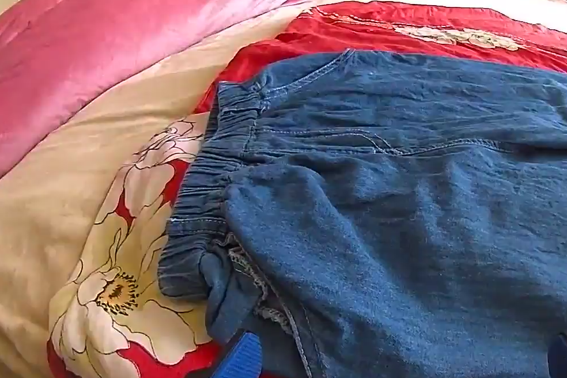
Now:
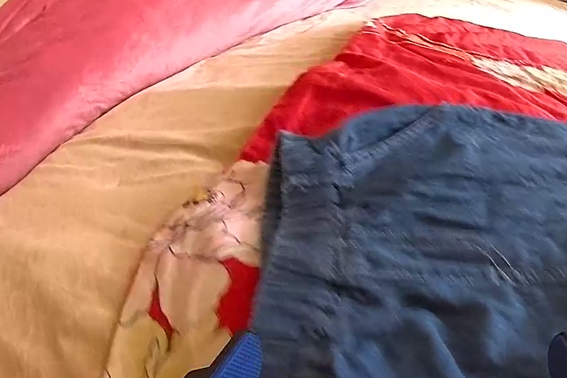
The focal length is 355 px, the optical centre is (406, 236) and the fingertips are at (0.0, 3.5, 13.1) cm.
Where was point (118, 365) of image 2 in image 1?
[89, 254]
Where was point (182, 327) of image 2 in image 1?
[138, 212]
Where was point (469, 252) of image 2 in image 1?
[353, 137]
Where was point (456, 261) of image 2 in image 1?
[343, 145]
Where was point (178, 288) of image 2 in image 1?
[138, 189]
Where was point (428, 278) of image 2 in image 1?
[315, 151]
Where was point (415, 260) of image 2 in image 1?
[308, 144]
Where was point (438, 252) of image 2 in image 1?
[328, 139]
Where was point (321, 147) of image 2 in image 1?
[247, 87]
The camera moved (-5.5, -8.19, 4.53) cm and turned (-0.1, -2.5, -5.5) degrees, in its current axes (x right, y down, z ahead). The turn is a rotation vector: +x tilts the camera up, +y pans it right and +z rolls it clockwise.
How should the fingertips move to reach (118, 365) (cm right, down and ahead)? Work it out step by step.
Same point in image 1: (89, 254)
Lens distortion: too large to triangulate
Depth ≈ 13.7 cm
Right of the camera ≈ -15.9 cm
Down from the camera ≈ 7.1 cm
From the fingertips = (right, down, depth) - fingertips = (-15.9, 7.1, 13.7) - (0.0, 3.5, 13.1) = (-15.9, 3.6, 0.6) cm
If I closed now, would that point be between the fingertips? no
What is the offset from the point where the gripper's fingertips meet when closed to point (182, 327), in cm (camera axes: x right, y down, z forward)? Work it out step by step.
Same point in image 1: (138, 212)
Lens distortion: too large to triangulate
Depth ≈ 15.4 cm
Right of the camera ≈ -11.7 cm
Down from the camera ≈ 4.7 cm
From the fingertips = (right, down, depth) - fingertips = (-11.7, 4.7, 15.4) - (0.0, 3.5, 13.1) = (-11.7, 1.2, 2.3) cm
If I closed now, would that point be between the fingertips? no
